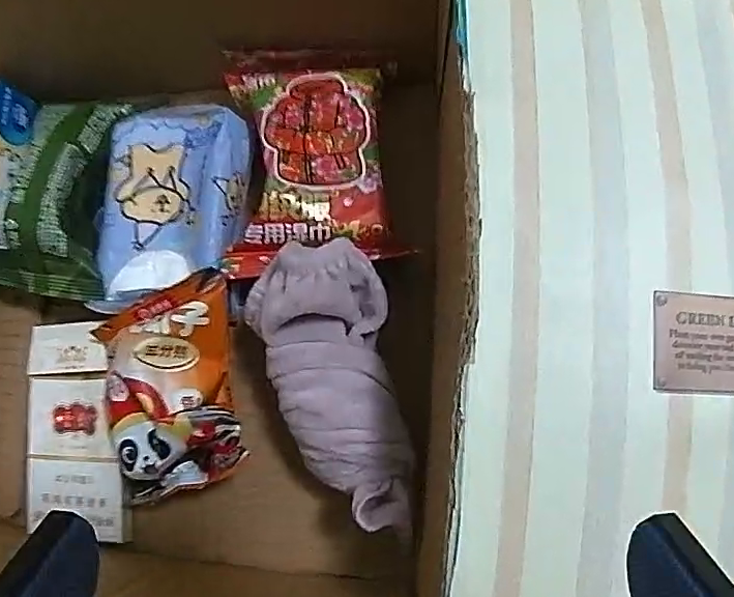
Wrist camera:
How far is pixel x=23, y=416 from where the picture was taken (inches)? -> 11.0 in
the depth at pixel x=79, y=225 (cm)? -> 26.2 cm
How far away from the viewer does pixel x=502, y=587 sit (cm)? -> 25.8 cm
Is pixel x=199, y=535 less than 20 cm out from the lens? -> no
